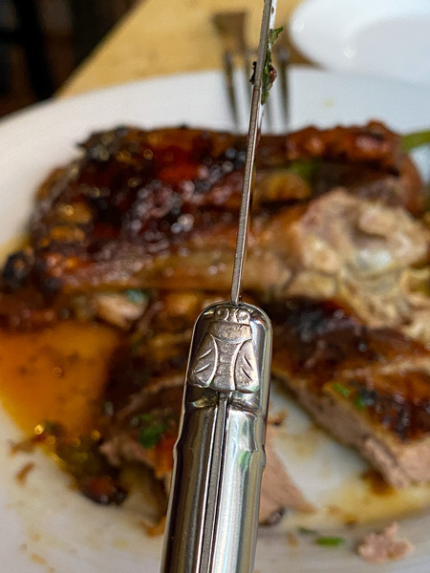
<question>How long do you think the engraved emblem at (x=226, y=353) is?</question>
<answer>Approx. 1.4 cm.</answer>
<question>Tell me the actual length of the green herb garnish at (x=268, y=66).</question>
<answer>Approx. 1.3 cm.</answer>
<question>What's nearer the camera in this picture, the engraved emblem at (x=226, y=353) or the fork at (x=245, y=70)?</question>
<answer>The engraved emblem.</answer>
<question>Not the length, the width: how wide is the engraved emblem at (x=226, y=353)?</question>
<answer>Approx. 0.9 cm.</answer>
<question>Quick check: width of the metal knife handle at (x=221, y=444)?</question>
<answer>Approx. 1.3 cm.</answer>
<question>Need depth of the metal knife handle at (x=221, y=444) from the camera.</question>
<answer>Approx. 13.2 cm.</answer>
